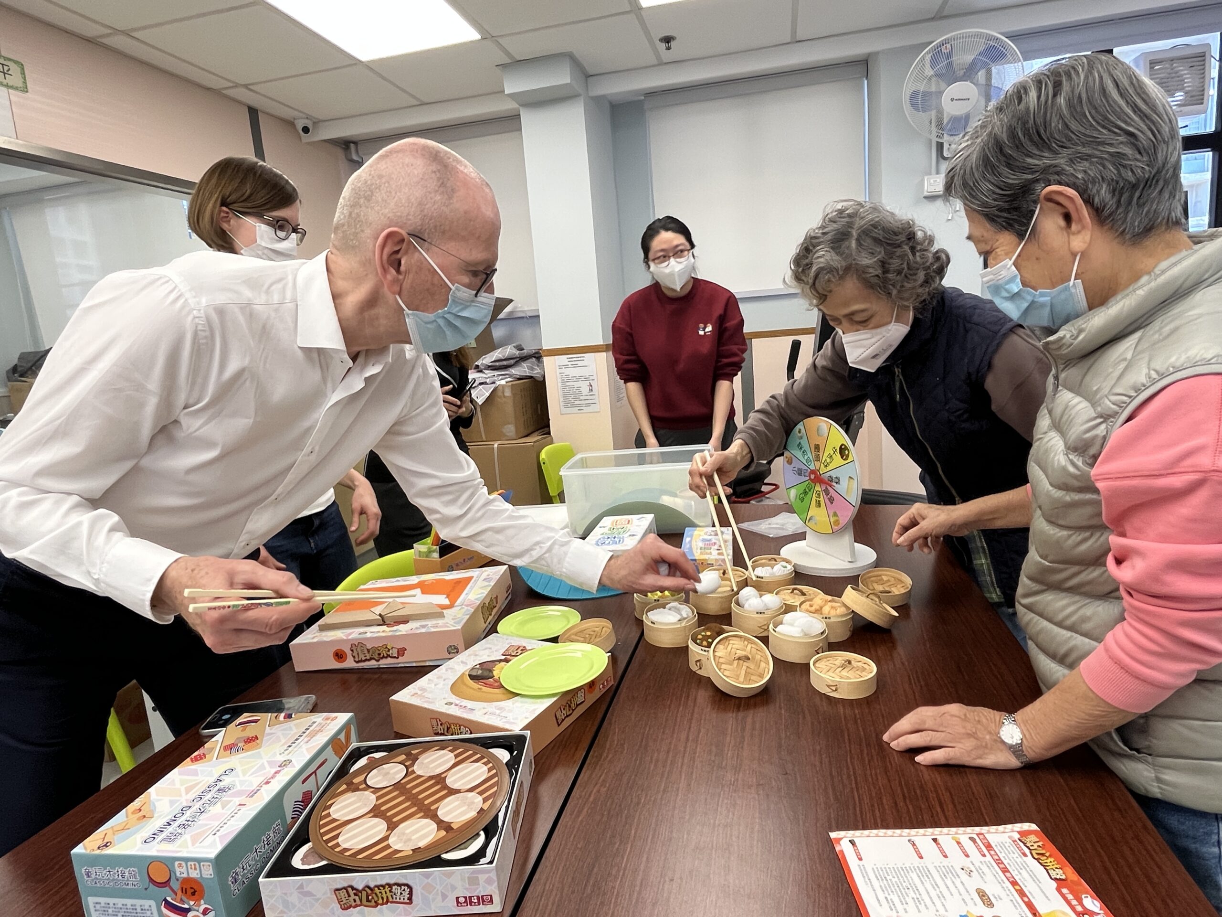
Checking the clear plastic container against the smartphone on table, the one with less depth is the smartphone on table.
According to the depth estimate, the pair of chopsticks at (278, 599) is 82.5 centimeters from the camera.
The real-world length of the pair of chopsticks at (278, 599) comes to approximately 23.2 centimeters.
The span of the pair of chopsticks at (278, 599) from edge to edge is 1.2 centimeters.
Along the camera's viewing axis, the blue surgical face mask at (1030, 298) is 84.9 centimeters out.
